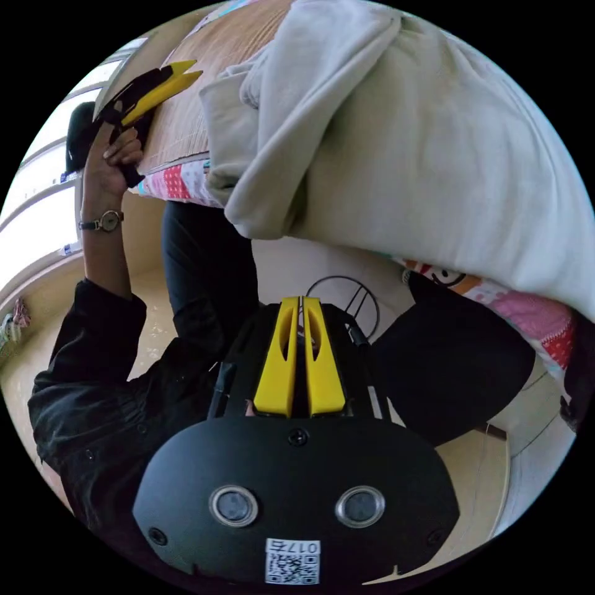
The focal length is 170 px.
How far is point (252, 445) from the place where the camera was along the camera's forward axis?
41mm
